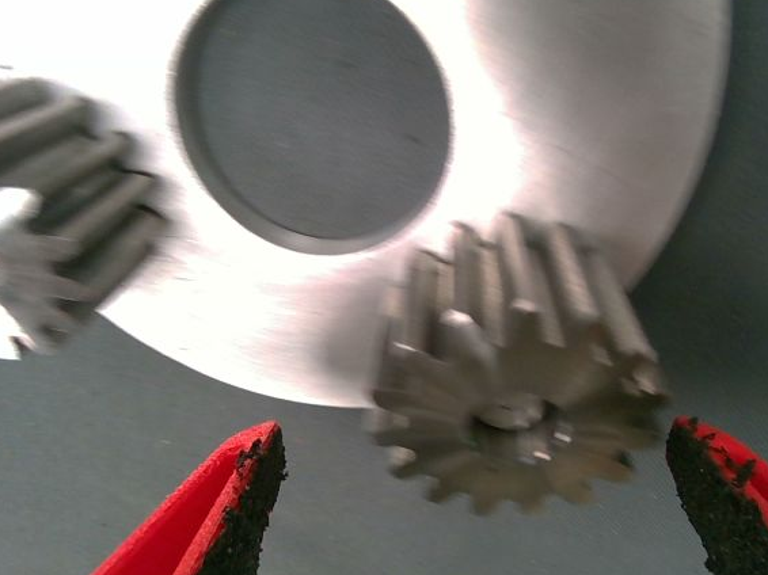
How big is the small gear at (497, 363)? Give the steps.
Actual size ≈ 4.4 cm
Edges: (383, 344), (662, 392)
Size in pixels = √((662 − 383)² + (392 − 344)²) = 283 px
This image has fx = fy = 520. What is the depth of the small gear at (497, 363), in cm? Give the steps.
Distance from the camera = focal length × actual size / size in pixels = 520 × 4.4 / 283 = 8.1 cm
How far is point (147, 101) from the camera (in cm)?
9.1
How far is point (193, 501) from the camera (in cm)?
7.4
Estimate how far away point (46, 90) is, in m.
0.087
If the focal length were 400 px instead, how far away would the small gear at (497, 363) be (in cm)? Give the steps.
Distance from the camera = focal length × actual size / size in pixels = 400 × 4.4 / 283 = 6.2 cm
